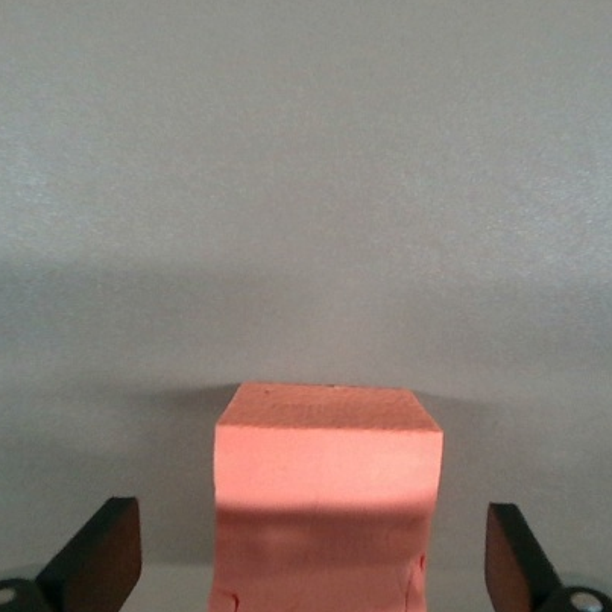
- how far to the orange block @ [324, 520] from the fingertips
Answer in m.
- 0.017 metres.
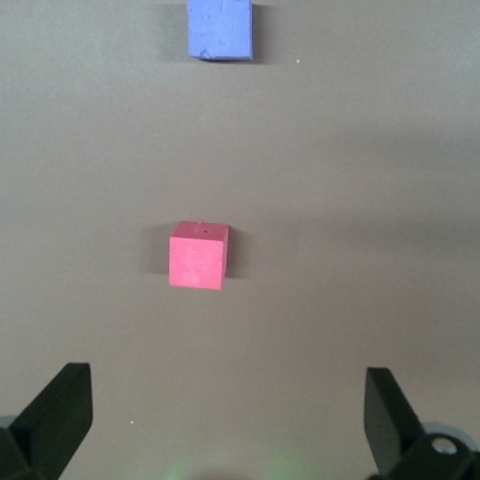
- how far to the red-pink cube @ [197, 253] from the fingertips
Answer in m.
- 0.359 metres.
